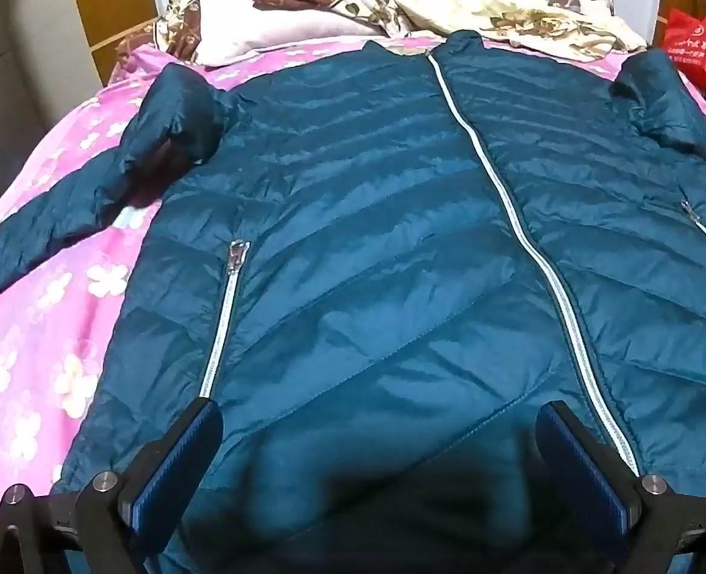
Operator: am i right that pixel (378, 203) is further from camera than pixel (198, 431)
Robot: Yes.
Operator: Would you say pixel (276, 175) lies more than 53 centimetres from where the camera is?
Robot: No.
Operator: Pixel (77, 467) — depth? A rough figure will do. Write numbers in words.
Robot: Fourteen centimetres.
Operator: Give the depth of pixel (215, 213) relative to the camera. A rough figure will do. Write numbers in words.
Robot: Twenty-six centimetres.
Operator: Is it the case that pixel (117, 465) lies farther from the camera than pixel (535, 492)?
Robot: Yes.
